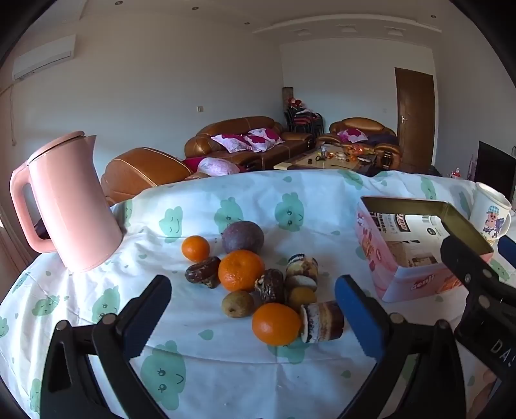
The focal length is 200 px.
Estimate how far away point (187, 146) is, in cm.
242.1
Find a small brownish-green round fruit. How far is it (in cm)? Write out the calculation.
Position in the image: (239, 303)
Edges: (221, 307), (254, 301)
Apparent size = sqrt((254 - 221)^2 + (307 - 301)^2) = 34 px
True size: about 3.0 cm
Distance from the camera = focal length * true size / apparent size = 200 * 3.0 / 34 = 17.6 cm
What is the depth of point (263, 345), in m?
0.143
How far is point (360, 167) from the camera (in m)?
1.535
